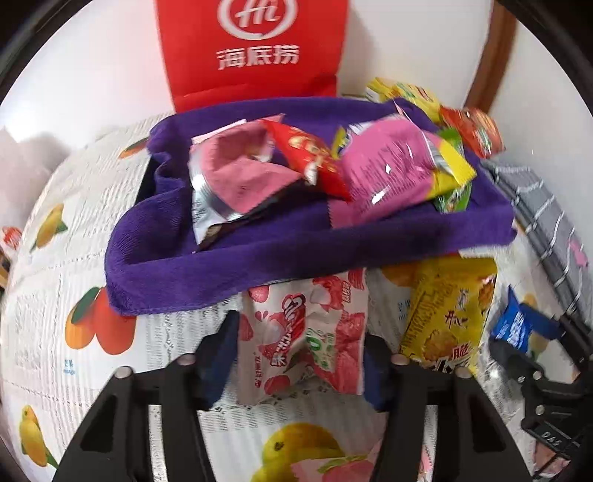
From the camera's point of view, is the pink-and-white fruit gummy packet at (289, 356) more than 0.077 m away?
Yes
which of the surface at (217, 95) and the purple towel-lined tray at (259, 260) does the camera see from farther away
The surface at (217, 95)
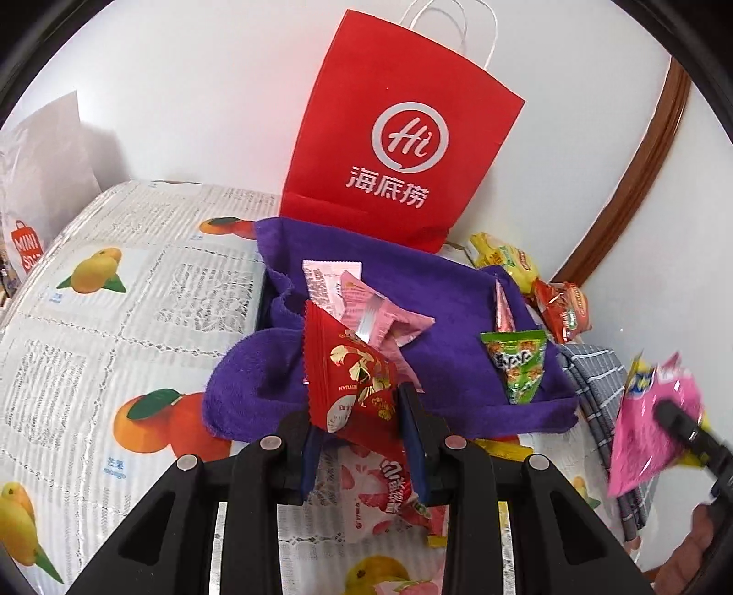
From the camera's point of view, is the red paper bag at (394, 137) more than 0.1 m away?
Yes
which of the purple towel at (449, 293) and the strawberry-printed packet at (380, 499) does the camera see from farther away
The purple towel
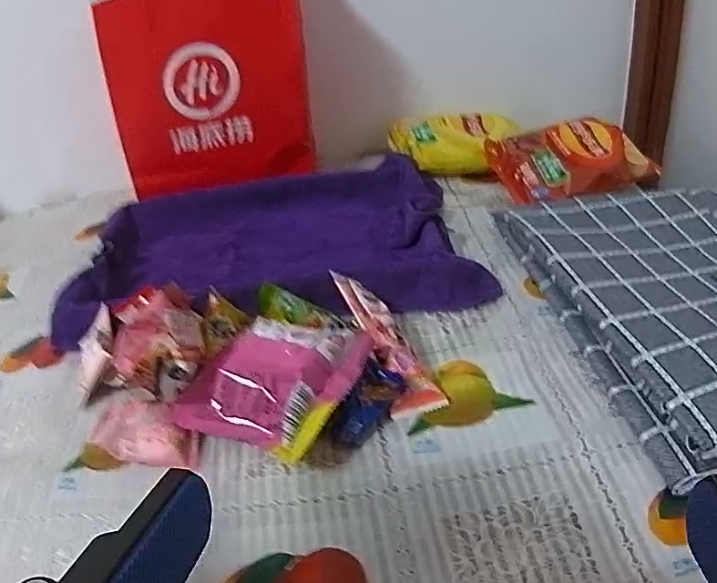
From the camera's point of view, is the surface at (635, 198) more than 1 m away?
No
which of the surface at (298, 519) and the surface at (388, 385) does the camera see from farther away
The surface at (388, 385)
